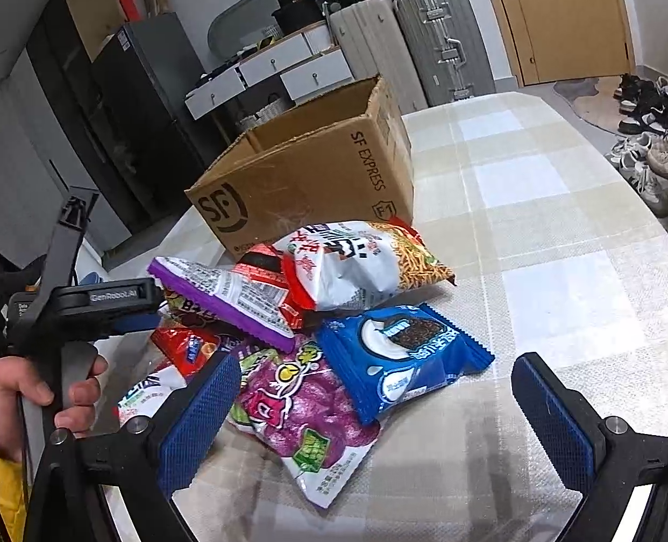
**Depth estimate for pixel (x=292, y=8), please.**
134.2 centimetres

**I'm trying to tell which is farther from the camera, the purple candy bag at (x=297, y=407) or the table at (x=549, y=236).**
the table

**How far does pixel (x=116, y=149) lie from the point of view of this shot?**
221.7 centimetres

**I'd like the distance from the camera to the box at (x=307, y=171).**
26.7 centimetres

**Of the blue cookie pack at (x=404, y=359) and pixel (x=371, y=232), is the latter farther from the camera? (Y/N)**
Y

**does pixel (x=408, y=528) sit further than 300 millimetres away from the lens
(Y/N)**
N

